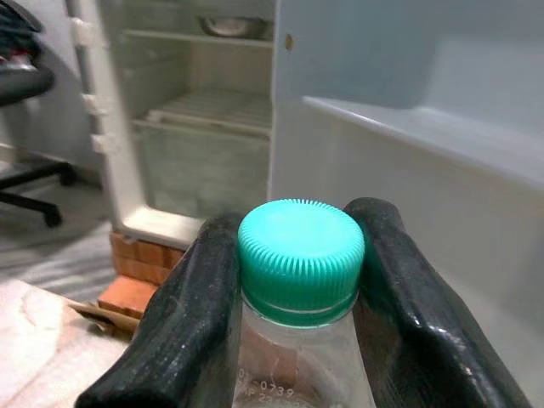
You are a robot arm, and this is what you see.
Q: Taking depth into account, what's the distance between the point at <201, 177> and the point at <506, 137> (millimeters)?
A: 621
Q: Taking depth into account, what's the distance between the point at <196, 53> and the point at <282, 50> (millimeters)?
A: 616
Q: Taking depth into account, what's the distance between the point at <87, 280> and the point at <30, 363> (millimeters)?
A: 242
